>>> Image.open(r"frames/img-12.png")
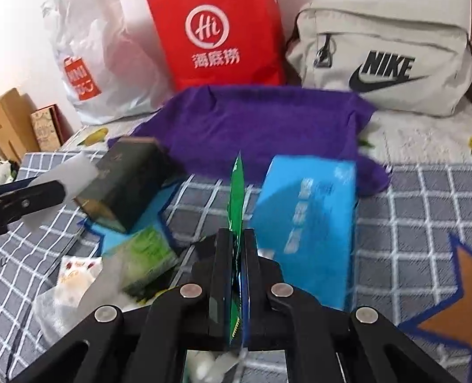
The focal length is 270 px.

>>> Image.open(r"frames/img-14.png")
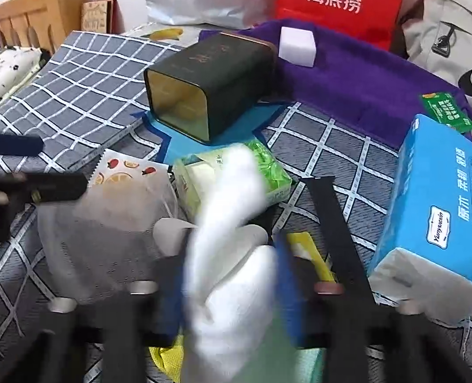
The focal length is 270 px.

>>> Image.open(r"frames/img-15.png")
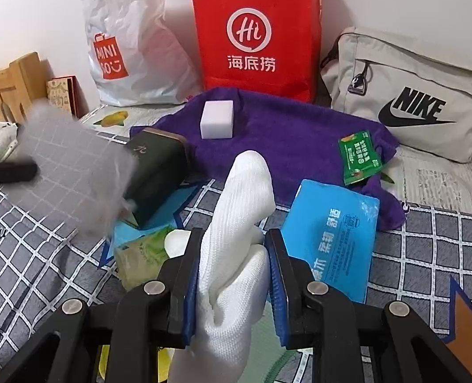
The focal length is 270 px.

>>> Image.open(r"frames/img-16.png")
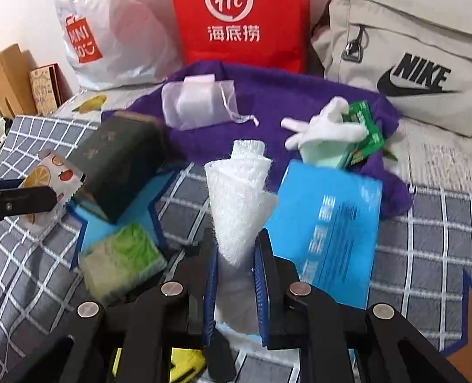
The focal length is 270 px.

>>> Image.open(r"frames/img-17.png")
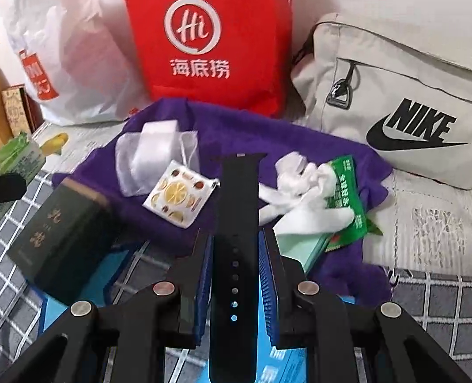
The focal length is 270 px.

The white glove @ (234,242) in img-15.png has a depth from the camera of 99 mm.
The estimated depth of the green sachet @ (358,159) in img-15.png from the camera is 353 mm.
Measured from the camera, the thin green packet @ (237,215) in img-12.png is 133 mm away.
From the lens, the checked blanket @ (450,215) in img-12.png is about 234 mm away.
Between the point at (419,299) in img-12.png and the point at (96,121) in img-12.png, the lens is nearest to the point at (419,299) in img-12.png.
